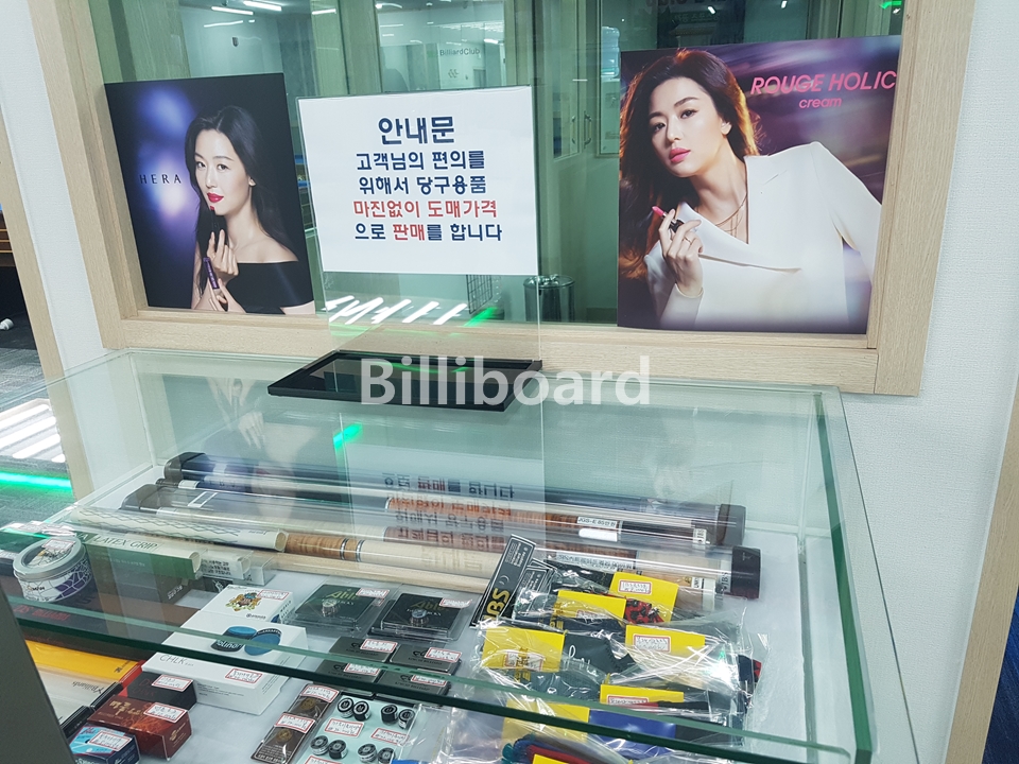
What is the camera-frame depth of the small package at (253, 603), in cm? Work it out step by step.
Opposite edges: (212, 599), (291, 610)
Physical size across the line of sight ≈ 8.2 cm
Size in pixels = √((291 − 212)² + (610 − 599)²) = 80 px
Focal length ≈ 770 px
Depth = focal length × physical size / size in pixels = 770 × 8.2 / 80 = 78.9 cm
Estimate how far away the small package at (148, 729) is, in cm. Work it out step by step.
Opposite edges: (93, 712), (190, 735)
Physical size across the line of sight ≈ 8.4 cm
Size in pixels = √((190 − 93)² + (735 − 712)²) = 100 px
Depth = focal length × physical size / size in pixels = 770 × 8.4 / 100 = 64.7 cm
